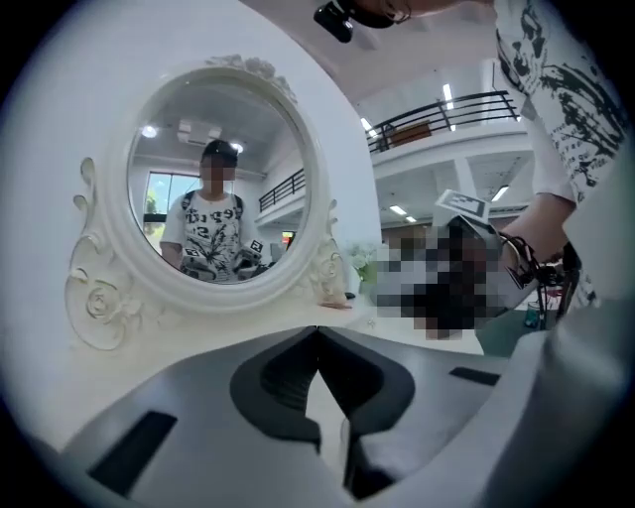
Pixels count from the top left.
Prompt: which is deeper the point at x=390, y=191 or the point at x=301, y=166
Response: the point at x=390, y=191

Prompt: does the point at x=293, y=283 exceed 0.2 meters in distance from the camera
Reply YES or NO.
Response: YES

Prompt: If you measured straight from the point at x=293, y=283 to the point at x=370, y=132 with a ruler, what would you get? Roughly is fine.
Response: approx. 3.6 meters

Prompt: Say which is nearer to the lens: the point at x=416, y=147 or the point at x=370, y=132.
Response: the point at x=416, y=147

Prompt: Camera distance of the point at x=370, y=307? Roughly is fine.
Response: approx. 0.4 meters

